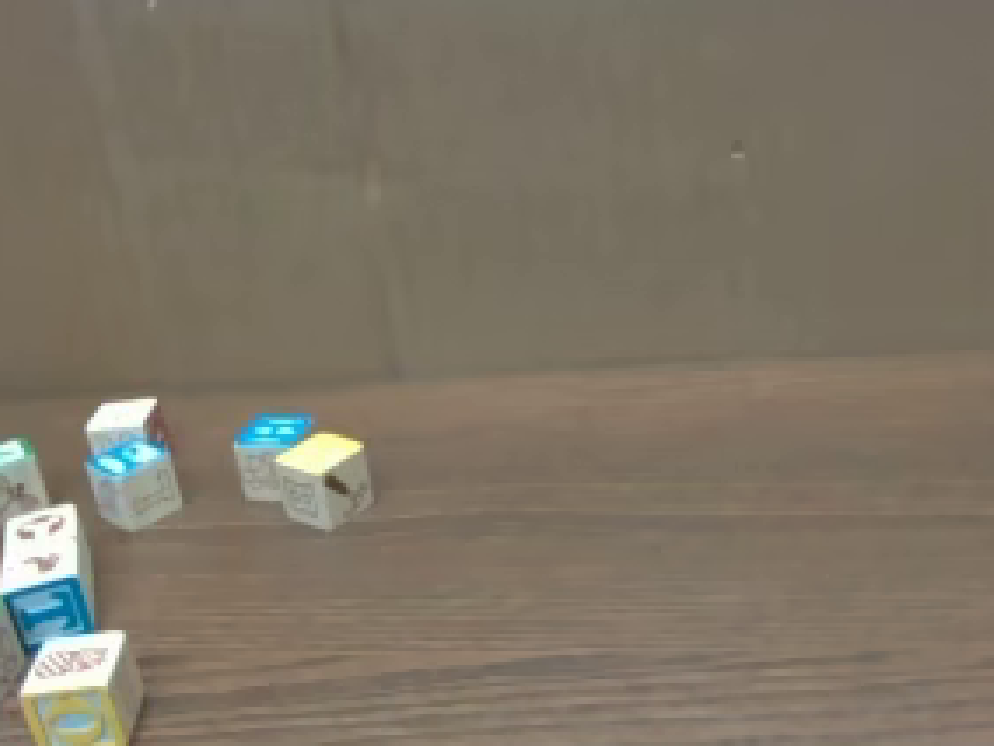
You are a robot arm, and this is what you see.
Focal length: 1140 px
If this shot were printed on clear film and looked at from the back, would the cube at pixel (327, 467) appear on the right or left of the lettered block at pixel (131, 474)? left
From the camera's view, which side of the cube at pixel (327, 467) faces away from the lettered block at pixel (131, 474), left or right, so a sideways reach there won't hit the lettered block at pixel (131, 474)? right
